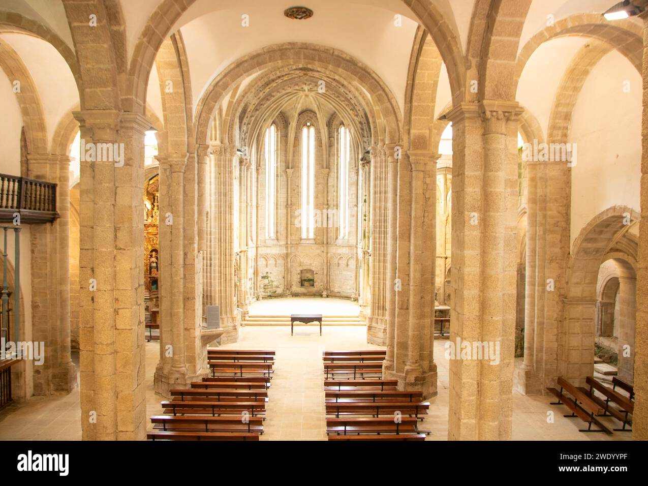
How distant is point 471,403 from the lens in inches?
269

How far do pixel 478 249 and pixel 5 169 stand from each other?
1171 cm

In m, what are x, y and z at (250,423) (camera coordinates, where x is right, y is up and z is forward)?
(-1.45, -3.57, 9.24)

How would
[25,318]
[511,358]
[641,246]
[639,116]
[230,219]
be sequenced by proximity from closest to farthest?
[641,246]
[511,358]
[639,116]
[25,318]
[230,219]

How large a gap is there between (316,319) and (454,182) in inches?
491

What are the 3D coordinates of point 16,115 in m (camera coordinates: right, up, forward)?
(-8.03, 3.34, 12.20)

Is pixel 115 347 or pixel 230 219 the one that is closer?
pixel 115 347

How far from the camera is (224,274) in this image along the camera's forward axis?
1774 cm

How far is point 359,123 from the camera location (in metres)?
22.3

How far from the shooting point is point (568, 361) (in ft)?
41.5

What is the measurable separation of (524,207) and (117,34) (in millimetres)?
15083

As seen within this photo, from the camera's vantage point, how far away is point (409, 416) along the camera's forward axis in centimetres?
1006

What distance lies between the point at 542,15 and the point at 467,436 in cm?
694

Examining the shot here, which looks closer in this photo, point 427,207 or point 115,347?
point 115,347

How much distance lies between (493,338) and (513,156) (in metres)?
2.67

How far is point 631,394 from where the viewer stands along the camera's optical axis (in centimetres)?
1142

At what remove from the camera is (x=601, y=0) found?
9.25 m

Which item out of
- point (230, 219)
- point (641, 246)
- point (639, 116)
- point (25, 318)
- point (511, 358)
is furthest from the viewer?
point (230, 219)

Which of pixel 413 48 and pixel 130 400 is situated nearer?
pixel 130 400

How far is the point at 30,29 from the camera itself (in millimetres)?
9072

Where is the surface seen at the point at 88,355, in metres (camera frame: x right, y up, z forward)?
(-3.62, -1.73, 7.17)

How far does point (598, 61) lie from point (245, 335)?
1511cm

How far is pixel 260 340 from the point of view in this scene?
18.5 metres
